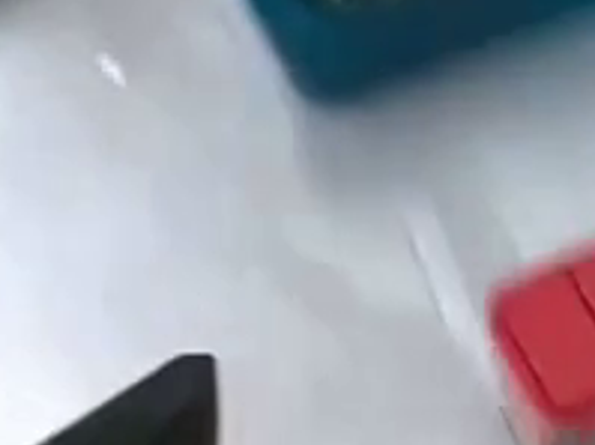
The spot at pixel (506, 109) lies at roughly 422 millimeters from the camera.
The spot at pixel (590, 428) appears at a camera distance of 265 millimeters.
The camera is separated from the spot at pixel (180, 25) by 498 millimeters.
From where the picture was taken, the spot at pixel (327, 428) is about 362 millimeters away.
The camera sees the spot at pixel (315, 222) at a depth of 413 millimeters.
For the spot at pixel (231, 368) versus the spot at pixel (118, 186), the deeper object is the spot at pixel (118, 186).
